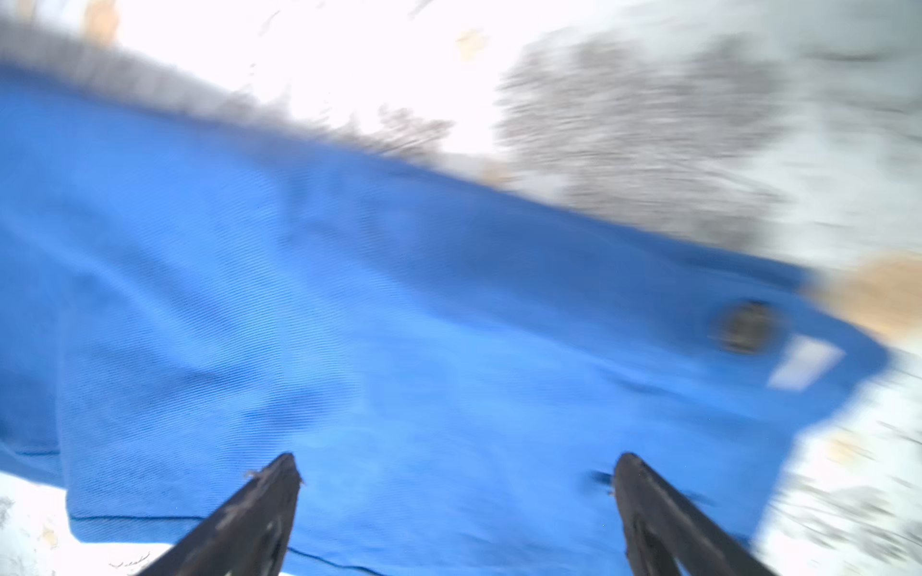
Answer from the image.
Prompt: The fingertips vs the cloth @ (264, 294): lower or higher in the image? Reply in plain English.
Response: The fingertips are lower in the image.

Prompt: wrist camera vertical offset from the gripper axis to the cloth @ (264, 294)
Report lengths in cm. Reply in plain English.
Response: The up/down offset of the cloth @ (264, 294) from the tool axis, in the tool frame, is 2.2 centimetres up.

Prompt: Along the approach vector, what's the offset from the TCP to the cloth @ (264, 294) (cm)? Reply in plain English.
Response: The axial distance from the jaws to the cloth @ (264, 294) is 6.2 centimetres.

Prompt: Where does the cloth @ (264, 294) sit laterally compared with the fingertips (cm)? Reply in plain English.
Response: Compared with the fingertips, the cloth @ (264, 294) sits off to the side by 8.5 centimetres to the left.

